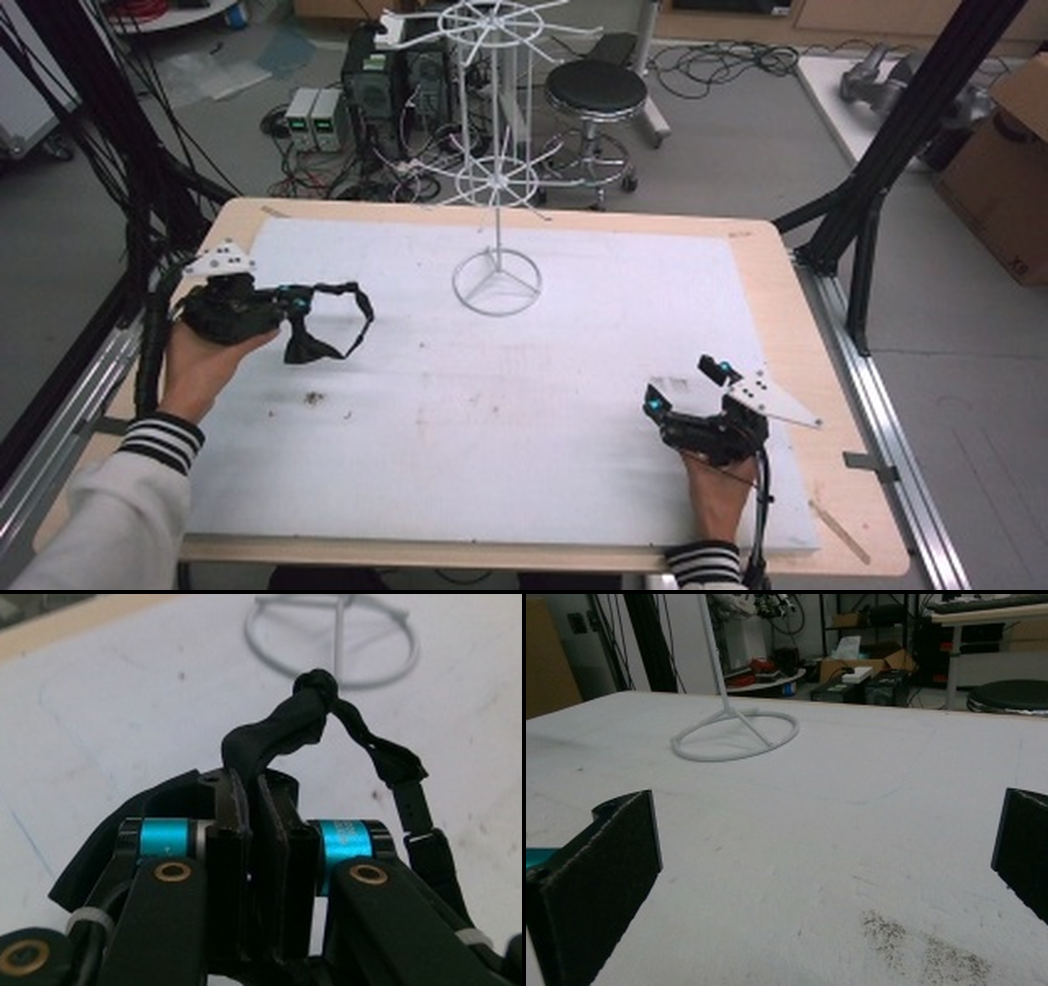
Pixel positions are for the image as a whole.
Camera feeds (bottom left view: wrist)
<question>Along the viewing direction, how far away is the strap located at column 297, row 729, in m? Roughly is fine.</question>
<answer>The strap located at column 297, row 729 sits about 0.12m away.</answer>
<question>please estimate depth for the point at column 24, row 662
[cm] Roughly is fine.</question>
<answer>Estimated at 30cm.</answer>
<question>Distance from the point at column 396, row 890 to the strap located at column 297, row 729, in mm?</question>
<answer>My estimate is 64mm.</answer>
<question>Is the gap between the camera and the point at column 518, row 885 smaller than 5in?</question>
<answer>No</answer>
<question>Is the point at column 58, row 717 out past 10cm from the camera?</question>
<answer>Yes</answer>
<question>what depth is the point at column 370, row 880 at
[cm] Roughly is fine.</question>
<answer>The depth is 7cm.</answer>
